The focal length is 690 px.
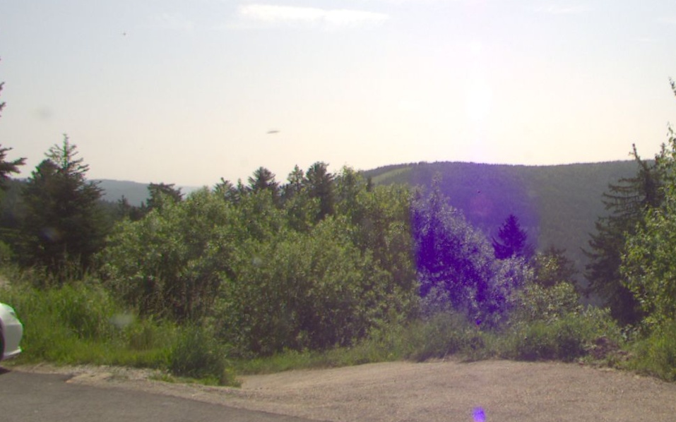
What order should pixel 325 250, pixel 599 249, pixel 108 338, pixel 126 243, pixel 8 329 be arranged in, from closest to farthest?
pixel 8 329 < pixel 108 338 < pixel 325 250 < pixel 126 243 < pixel 599 249

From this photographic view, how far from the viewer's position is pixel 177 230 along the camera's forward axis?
88.3ft

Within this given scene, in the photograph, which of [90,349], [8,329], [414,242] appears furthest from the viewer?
[414,242]

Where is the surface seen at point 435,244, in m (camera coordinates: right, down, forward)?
(2.67, 0.88, 18.70)

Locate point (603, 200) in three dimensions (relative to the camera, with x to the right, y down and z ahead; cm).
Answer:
(2364, -95, 5891)

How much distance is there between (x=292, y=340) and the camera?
50.6ft

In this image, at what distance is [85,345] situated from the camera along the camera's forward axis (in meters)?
9.15

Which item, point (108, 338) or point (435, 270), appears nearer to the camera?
point (108, 338)

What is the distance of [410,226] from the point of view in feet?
65.3

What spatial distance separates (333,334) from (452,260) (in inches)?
190

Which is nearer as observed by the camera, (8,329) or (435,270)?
(8,329)

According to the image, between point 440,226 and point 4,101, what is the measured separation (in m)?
12.1

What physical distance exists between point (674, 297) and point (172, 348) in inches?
351

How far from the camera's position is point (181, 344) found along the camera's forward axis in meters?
8.70

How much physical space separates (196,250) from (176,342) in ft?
52.1

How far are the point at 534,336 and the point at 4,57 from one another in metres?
17.8

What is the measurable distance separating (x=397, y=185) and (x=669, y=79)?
8.93 meters

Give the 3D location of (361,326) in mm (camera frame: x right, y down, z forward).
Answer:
(646, 2828, 17895)

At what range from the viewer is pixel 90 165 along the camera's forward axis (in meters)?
32.2

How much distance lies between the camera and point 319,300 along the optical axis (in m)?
15.5

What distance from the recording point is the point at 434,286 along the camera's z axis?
18387 millimetres

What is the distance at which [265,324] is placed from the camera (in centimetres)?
1538

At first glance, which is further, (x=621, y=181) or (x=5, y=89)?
(x=621, y=181)
